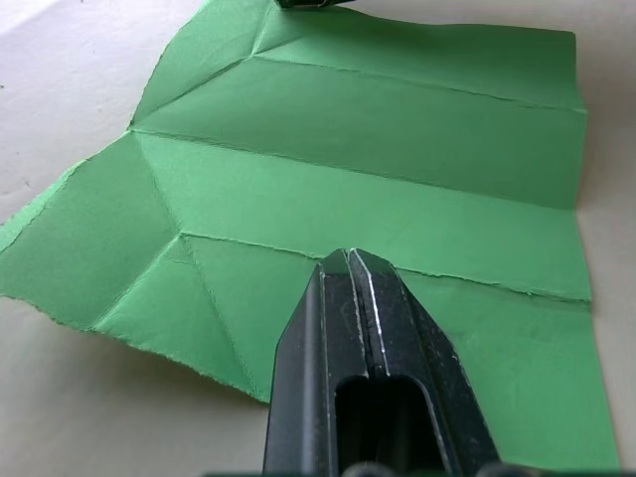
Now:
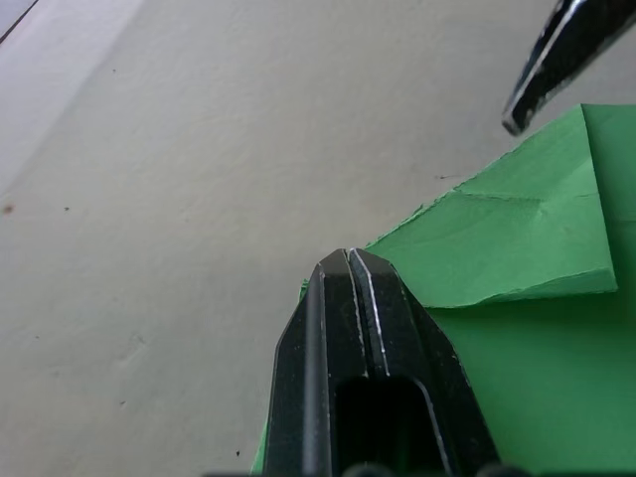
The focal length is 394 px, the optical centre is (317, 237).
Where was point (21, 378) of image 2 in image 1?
out of view
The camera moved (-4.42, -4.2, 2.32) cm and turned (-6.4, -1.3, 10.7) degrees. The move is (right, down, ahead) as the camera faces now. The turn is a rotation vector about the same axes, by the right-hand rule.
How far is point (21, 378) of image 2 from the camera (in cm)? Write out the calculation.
Match in image 1: out of view, so can't triangulate
Depth ≈ 10.1 cm
